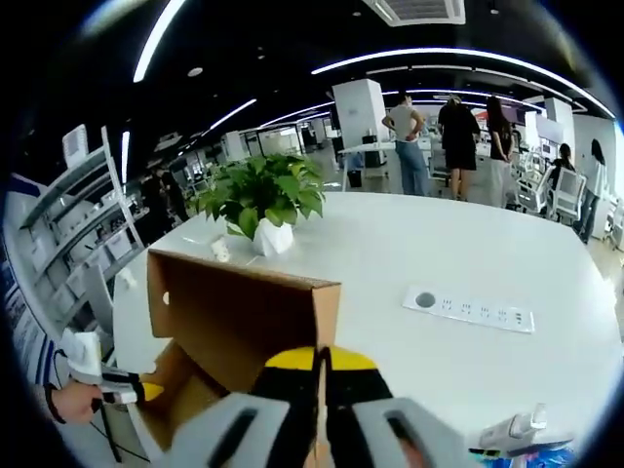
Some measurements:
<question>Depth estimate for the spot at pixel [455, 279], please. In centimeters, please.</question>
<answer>38 centimeters.</answer>
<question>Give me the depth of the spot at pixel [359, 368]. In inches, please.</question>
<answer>3 inches.</answer>
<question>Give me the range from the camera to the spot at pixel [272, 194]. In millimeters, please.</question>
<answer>506 millimeters.</answer>
